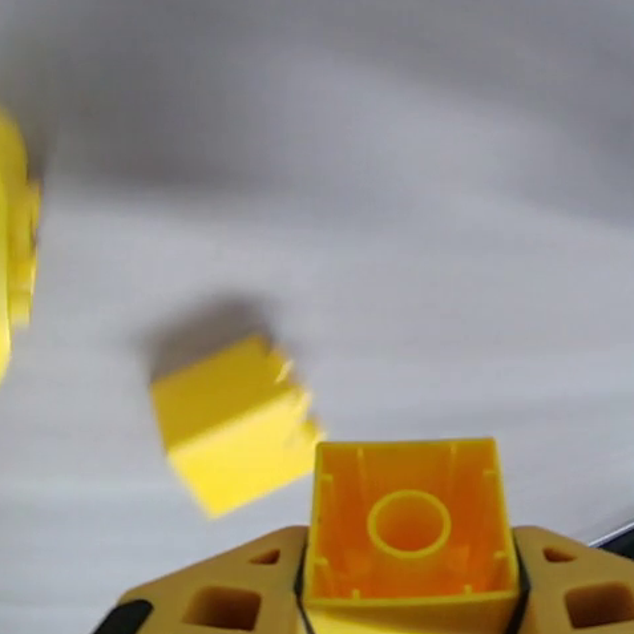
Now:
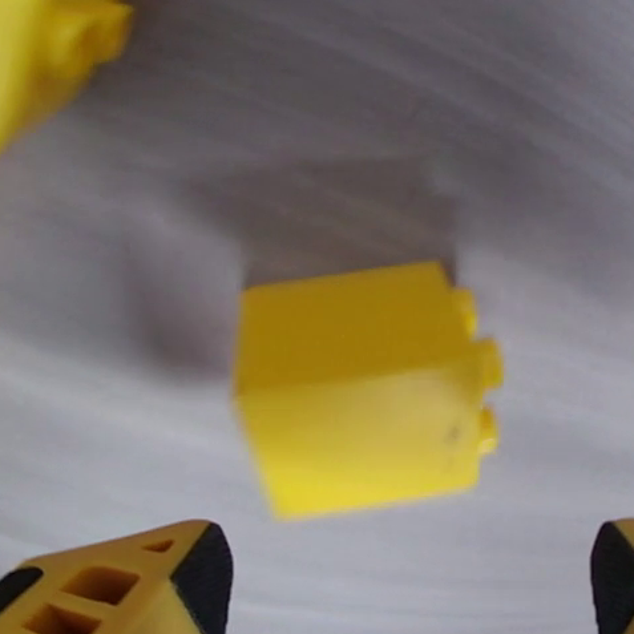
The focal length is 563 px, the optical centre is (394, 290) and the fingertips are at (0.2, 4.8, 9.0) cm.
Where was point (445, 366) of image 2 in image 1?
[275, 402]
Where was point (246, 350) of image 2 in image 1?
[163, 422]
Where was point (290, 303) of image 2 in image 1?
[180, 387]
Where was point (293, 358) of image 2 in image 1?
[191, 422]
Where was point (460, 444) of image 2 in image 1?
[295, 448]
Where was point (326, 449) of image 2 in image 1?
[224, 469]
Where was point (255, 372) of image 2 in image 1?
[173, 434]
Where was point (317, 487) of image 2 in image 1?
[227, 492]
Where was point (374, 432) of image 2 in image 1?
[246, 452]
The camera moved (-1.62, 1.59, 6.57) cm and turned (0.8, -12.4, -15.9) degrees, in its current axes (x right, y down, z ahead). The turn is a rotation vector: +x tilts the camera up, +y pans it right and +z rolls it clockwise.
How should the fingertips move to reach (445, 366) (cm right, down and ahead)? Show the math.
In image 1: (275, 402)
Lens distortion: too large to triangulate
Depth by eye ≈ 8.3 cm
Right of the camera = (x − centre x) × depth / focal length = (445 − 394) × 8.3 / 563 = 0.8 cm
Down from the camera = (y − centre y) × depth / focal length = (366 − 290) × 8.3 / 563 = 1.1 cm
Offset = (right, down, depth) − fingertips = (0.8, 1.1, 8.3) − (0.2, 4.8, 9.0) = (0.6, -3.7, -0.7) cm
If I closed now, would that point be between the fingertips? no
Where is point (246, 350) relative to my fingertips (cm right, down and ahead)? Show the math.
In image 1: (163, 422)
Lens distortion: too large to triangulate
Depth by eye ≈ 9.0 cm
Right of the camera = (x − centre x) × depth / focal length = (246 − 394) × 9.0 / 563 = -2.4 cm
Down from the camera = (y − centre y) × depth / focal length = (350 − 290) × 9.0 / 563 = 1.0 cm
Offset = (right, down, depth) − fingertips = (-2.4, 1.0, 9.0) − (0.2, 4.8, 9.0) = (-2.6, -3.8, 0.0) cm
If I closed now, would that point be between the fingertips? no
